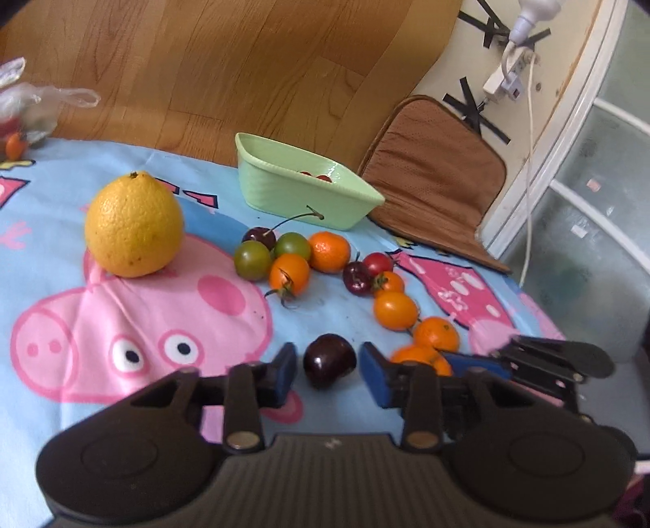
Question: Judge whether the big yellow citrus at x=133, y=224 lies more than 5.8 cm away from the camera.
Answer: yes

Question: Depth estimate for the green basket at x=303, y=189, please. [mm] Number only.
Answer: 286

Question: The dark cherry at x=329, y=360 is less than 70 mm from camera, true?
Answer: no

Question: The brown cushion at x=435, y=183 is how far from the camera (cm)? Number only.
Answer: 55.5

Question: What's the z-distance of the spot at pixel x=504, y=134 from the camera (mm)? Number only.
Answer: 545

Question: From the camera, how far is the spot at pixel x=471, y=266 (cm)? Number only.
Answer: 47.1

